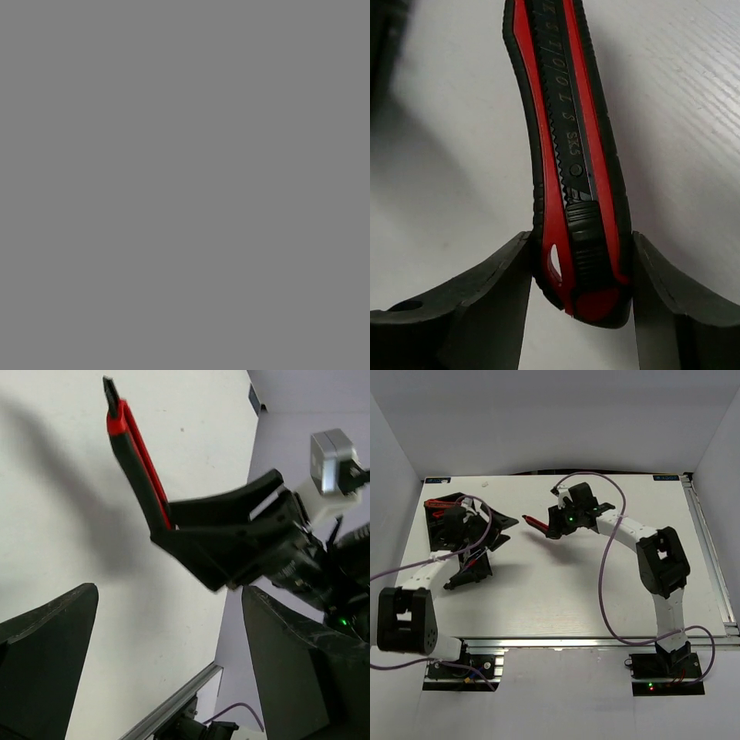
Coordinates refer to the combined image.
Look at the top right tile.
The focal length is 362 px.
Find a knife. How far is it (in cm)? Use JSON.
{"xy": [569, 142], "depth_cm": 13.2}
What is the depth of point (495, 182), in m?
0.258
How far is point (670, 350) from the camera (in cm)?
7.4
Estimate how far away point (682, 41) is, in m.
0.200
